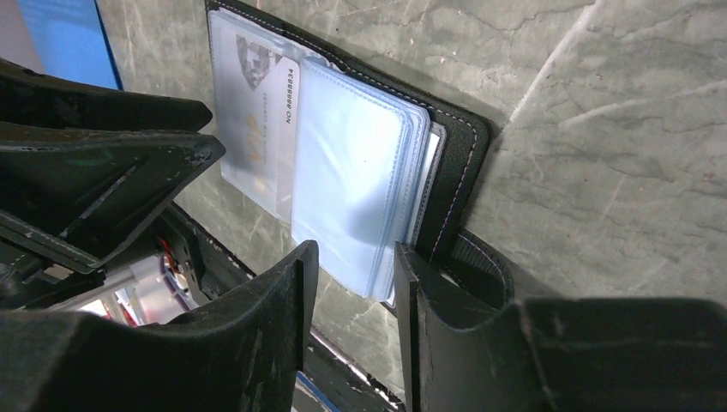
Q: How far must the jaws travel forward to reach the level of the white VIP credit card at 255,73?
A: Around 2.8 inches to go.
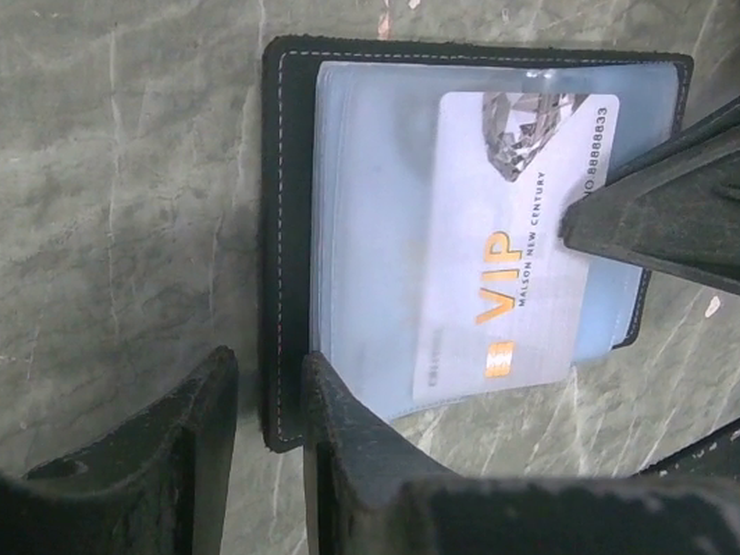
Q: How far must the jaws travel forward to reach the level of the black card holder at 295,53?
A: Around 1.7 inches to go.
